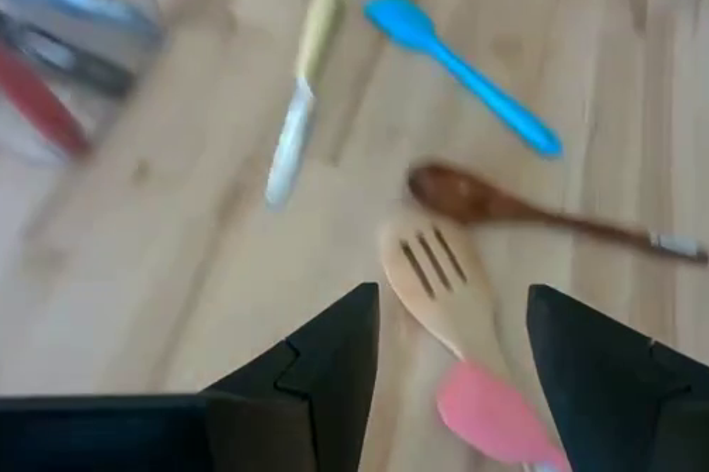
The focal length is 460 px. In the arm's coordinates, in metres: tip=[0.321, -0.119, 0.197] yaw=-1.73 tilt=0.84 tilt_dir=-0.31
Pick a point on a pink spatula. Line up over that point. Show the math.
Pink spatula: pixel (492, 416)
Where the gripper would land: (378, 395)
Offset right in the picture ≈ 0.064 m
Offset up in the picture ≈ -0.012 m
Picture right, in the arm's axes = (cos(yaw), sin(yaw)) = (cos(-1.73), sin(-1.73)) = (-0.159, -0.987)
Picture up, in the arm's axes = (-sin(yaw), cos(yaw)) = (0.987, -0.159)
Move = offset right · picture right + offset up · picture up = 0.064 · (-0.159, -0.987) + (-0.012) · (0.987, -0.159) = (-0.022, -0.061) m
New position = tip + move = (0.321, -0.119) + (-0.022, -0.061) = (0.299, -0.180) m
Distance to move = √((-0.022)² + (-0.061)²) = 0.065 m
Lined up before moving (within 0.02 m)? 0.065 ≥ 0.02, so no
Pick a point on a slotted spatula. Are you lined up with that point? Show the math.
Slotted spatula: pixel (436, 278)
Where the gripper would land: (378, 395)
Offset right in the picture ≈ 0.034 m
Offset up in the picture ≈ 0.071 m
Picture right, in the arm's axes = (cos(yaw), sin(yaw)) = (cos(-1.73), sin(-1.73)) = (-0.159, -0.987)
Picture up, in the arm's axes = (-sin(yaw), cos(yaw)) = (0.987, -0.159)
Move = offset right · picture right + offset up · picture up = 0.034 · (-0.159, -0.987) + 0.071 · (0.987, -0.159) = (0.065, -0.045) m
New position = tip + move = (0.321, -0.119) + (0.065, -0.045) = (0.386, -0.164) m
Distance to move = √(0.065² + (-0.045)²) = 0.079 m
Lined up (within 0.02 m)? 0.079 ≥ 0.02, so no
